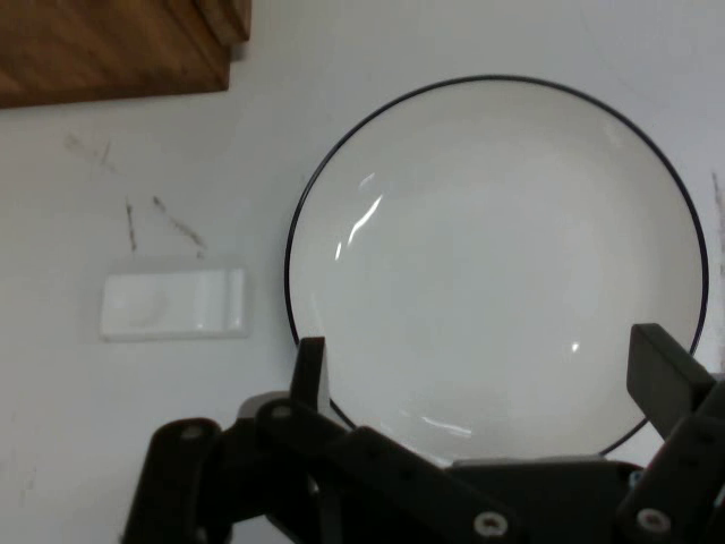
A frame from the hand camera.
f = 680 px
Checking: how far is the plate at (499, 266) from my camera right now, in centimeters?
32.0 cm
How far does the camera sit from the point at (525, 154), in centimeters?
32.4 cm
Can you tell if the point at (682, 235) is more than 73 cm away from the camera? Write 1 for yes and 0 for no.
0
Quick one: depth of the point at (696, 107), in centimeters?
33.1 cm
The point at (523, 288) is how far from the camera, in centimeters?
31.6 cm
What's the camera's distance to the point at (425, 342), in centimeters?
31.5 cm
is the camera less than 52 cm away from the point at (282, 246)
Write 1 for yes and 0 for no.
1
